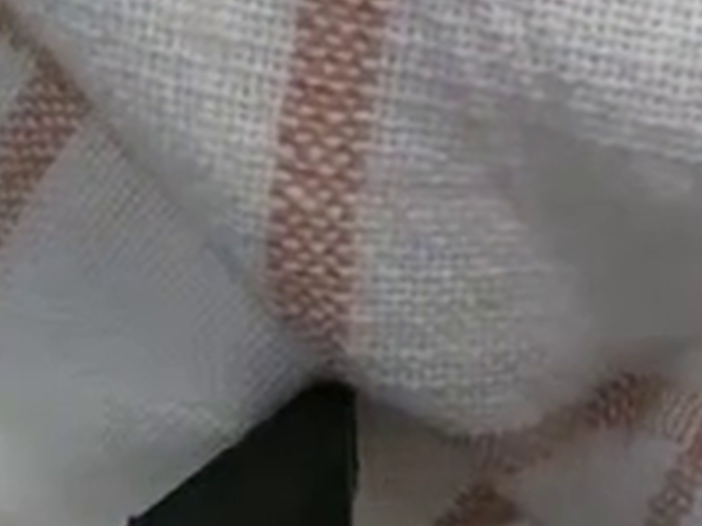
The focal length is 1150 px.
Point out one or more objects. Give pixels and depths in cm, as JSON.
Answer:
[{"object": "towel", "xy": [696, 61], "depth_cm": 9.3}]

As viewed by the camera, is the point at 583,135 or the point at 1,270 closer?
the point at 583,135

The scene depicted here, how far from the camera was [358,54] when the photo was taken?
98 mm

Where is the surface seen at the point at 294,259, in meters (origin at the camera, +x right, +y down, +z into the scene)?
(-0.005, 0.000, 0.101)

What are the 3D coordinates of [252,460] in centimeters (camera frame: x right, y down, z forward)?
(-0.7, 1.4, 8.4)

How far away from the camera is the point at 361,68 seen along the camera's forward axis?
3.85 inches

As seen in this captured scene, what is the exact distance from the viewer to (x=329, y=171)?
10.0 centimetres

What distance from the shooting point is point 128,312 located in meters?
0.119

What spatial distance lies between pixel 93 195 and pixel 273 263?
26mm

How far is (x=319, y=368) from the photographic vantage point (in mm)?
111

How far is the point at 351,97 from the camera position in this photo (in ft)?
0.323

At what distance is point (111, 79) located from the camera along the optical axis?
10.0 centimetres

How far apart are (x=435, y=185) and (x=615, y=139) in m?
0.016

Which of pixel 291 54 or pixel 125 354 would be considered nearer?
pixel 291 54

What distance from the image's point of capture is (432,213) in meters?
0.101

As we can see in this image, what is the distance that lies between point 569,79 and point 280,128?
0.98 inches
